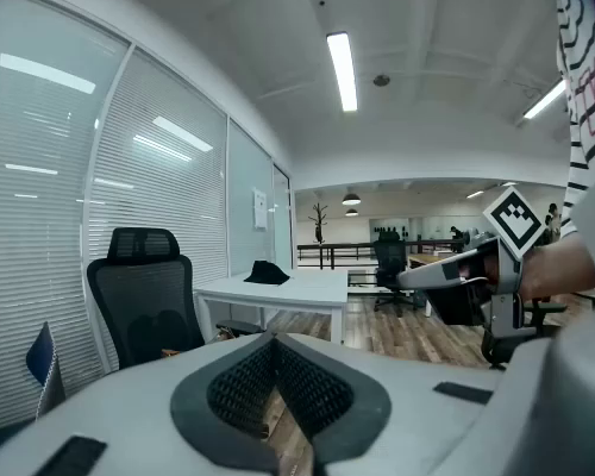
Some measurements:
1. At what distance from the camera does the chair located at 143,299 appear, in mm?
Looks like 624 mm.
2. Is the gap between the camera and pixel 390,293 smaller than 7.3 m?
Yes
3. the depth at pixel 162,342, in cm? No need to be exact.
Around 63 cm.
